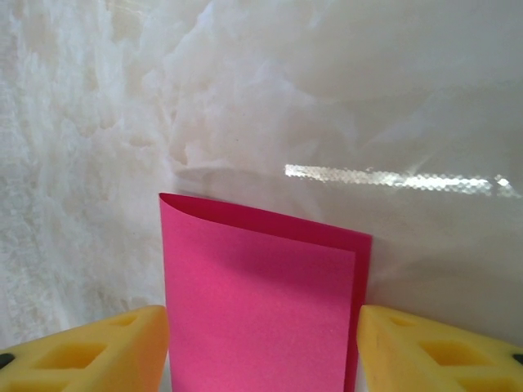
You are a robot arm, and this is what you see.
Q1. what is distance of the shiny strip at pixel (392, 179) to the camera
Answer in a sentence.
A1. The z-distance from the camera to the shiny strip at pixel (392, 179) is 0.086 m.

Q2. How much distance lies between point (396, 84) and point (202, 317), point to point? Answer in a sentence.
A2. Going straight from point (396, 84) to point (202, 317) covers 0.112 m.

Q3. what is distance of the paper at pixel (256, 302) to the camera
Answer in a sentence.
A3. Looking through the camera, the paper at pixel (256, 302) is about 0.112 m away.

Q4. Check which of point (338, 27) and point (86, 296) is farther from the camera. Answer in a sentence.
A4. Comparing how far point (338, 27) and point (86, 296) are from the camera, the farther is point (86, 296).

Q5. Point (202, 317) nearer to the lens than point (367, 158)?
A5. nope

Q6. Could you work out the distance between the shiny strip at pixel (392, 179) and the paper at pixel (256, 302)? Answer in a sentence.
A6. distance from the shiny strip at pixel (392, 179) to the paper at pixel (256, 302) is roughly 0.061 m

Q7. I'd like the distance from the camera to point (3, 199). Answer in a sentence.
A7. Point (3, 199) lies at roughly 0.390 m from the camera.

